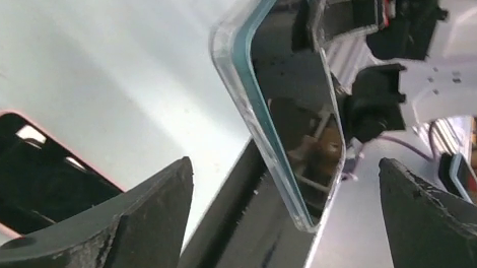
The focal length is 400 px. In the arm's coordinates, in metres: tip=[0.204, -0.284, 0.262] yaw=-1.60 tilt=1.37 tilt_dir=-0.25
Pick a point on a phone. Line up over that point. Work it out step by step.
Phone: at (279, 86)
Where the gripper would land: (54, 229)
Error right in the picture ≈ 0.020 m
Error up in the picture ≈ 0.050 m
Picture right, in the arm's axes = (cos(yaw), sin(yaw)) = (cos(-1.60), sin(-1.60)) = (-0.029, -1.000)
Picture up, in the arm's axes = (-sin(yaw), cos(yaw)) = (1.000, -0.029)
Move = error right × picture right + error up × picture up = 0.020 × (-0.029, -1.000) + 0.050 × (1.000, -0.029) = (0.049, -0.021) m
New position = tip + move = (0.204, -0.284) + (0.049, -0.021) = (0.253, -0.305) m
Distance to move = √(0.049² + (-0.021)²) = 0.053 m
Lined up to begin with (within 0.02 m)? 0.053 ≥ 0.02, so no
